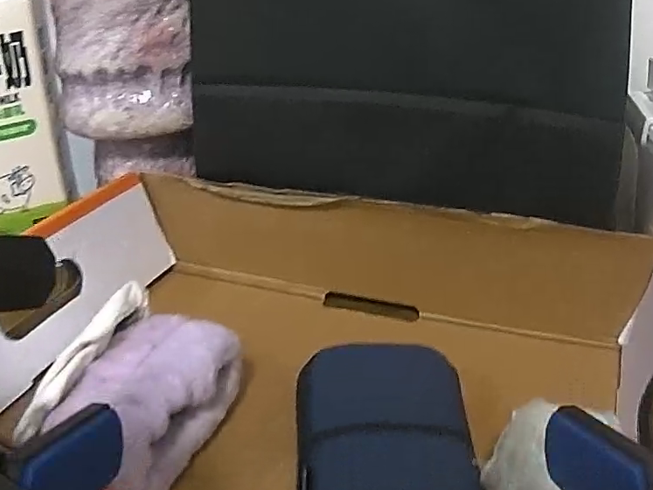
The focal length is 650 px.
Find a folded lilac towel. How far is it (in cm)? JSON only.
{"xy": [169, 380], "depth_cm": 25.5}
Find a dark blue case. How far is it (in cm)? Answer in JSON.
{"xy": [387, 450], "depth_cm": 23.4}
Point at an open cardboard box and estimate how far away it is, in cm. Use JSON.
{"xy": [422, 257], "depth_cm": 35.7}
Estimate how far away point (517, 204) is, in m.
0.339
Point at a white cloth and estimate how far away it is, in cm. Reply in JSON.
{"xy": [90, 336], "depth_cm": 26.5}
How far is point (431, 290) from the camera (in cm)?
36.4
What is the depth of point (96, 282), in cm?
36.8
